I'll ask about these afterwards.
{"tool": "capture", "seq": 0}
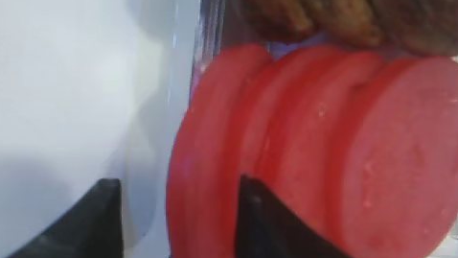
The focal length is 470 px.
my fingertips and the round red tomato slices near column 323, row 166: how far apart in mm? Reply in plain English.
Around 53 millimeters to the round red tomato slices near column 323, row 166.
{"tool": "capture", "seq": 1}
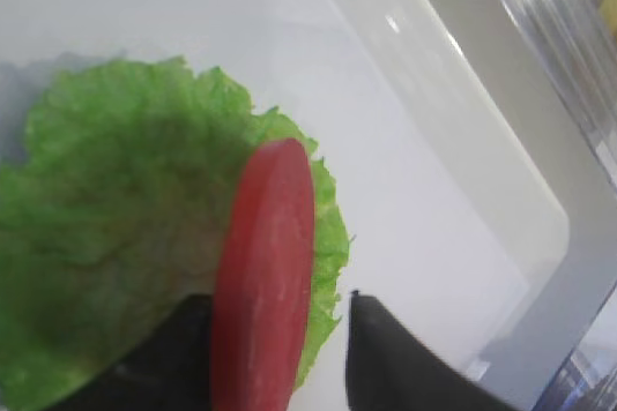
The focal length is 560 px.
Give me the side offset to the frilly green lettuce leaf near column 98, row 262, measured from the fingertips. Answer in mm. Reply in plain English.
Around 52 millimeters left.
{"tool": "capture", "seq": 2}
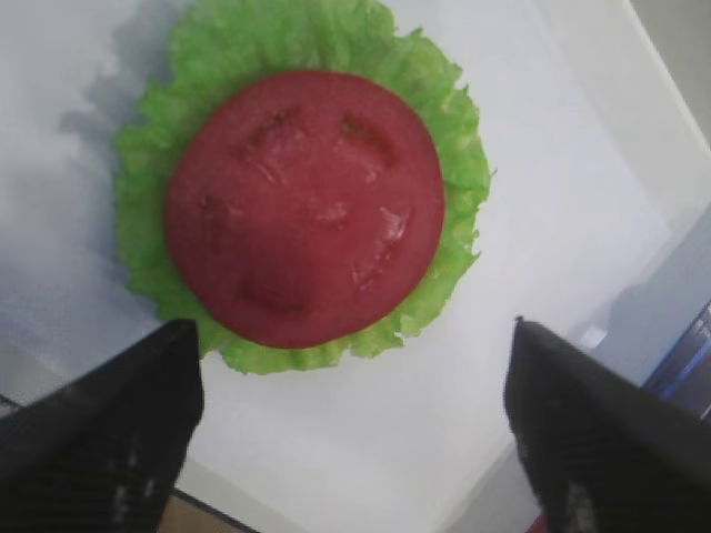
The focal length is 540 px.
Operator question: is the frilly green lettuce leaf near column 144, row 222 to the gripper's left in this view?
yes
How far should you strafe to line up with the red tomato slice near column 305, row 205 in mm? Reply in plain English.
Something like 14 millimeters left.
